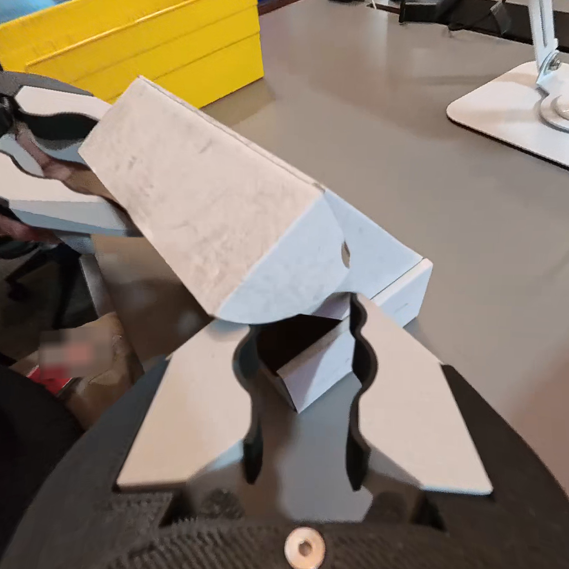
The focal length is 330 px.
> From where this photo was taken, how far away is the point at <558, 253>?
Around 8.9 inches
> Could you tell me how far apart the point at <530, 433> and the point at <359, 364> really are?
Around 5.1 inches
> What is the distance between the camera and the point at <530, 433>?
Around 6.2 inches
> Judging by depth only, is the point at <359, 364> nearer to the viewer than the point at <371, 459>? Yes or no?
No
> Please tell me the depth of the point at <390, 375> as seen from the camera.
Around 3.3 inches
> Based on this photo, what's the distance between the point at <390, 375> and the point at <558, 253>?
Around 8.9 inches
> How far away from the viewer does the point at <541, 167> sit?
Around 11.4 inches
